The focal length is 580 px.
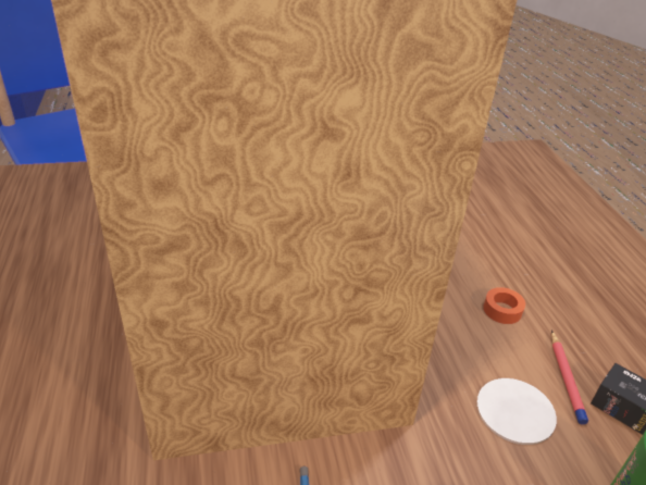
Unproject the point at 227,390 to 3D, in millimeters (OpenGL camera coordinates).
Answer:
(-88, -138, -538)

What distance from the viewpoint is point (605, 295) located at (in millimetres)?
821

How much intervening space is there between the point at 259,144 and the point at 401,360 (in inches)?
10.76

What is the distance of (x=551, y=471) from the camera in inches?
23.38

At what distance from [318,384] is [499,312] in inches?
12.24

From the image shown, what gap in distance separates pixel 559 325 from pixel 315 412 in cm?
37.4

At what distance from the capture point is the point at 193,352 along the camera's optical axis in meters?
0.500

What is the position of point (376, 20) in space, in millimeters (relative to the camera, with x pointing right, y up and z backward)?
(33, 136, -356)

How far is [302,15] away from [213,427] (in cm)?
39.8

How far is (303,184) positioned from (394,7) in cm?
13.3

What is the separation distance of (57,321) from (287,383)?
348 millimetres

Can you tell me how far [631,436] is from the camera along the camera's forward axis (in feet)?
2.076

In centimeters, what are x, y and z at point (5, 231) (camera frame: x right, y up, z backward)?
(-46.9, 1.7, -86.6)

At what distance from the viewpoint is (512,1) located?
0.364 m

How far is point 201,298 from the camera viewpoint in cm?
46.5

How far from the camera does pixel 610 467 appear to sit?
0.601 m

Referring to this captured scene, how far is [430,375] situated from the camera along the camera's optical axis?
27.04 inches

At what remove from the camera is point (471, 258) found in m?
0.873
